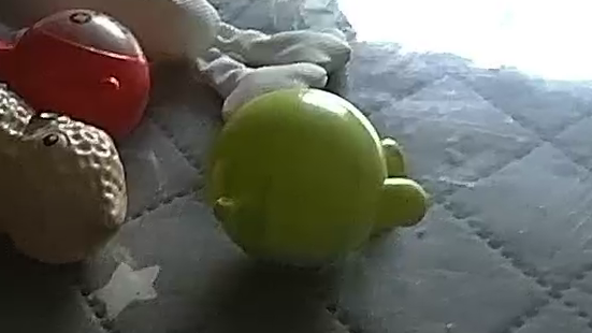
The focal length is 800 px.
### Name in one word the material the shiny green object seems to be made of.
Plastic

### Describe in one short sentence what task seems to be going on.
Toys lying on a quilted surface seem to be getting picked up or sorted.

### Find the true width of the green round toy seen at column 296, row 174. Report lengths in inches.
1.9 inches or so.

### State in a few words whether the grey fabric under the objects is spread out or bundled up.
Spread out

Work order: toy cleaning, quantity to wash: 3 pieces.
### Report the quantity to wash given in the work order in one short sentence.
The work order lists 3 pieces to wash.

